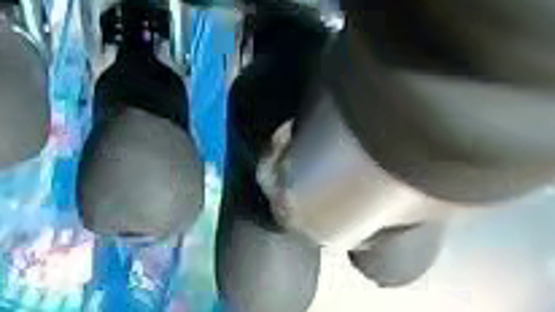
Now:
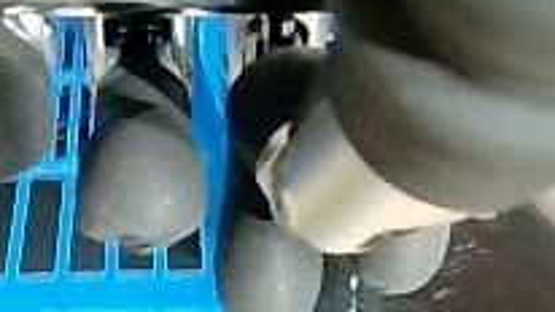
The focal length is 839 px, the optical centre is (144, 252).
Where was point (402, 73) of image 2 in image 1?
on the gripper
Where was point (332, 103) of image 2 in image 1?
on the gripper
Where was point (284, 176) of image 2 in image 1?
on the gripper
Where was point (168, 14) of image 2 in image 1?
on the gripper
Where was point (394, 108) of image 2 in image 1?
on the gripper
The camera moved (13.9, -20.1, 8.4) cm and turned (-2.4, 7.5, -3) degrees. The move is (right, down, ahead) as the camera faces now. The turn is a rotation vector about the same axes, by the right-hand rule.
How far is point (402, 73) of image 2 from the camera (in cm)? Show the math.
Match in image 1: it moves with the camera, so can't triangulate
Depth ≈ 7.4 cm
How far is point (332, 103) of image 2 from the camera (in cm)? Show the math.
Match in image 1: it moves with the camera, so can't triangulate
Depth ≈ 8.9 cm
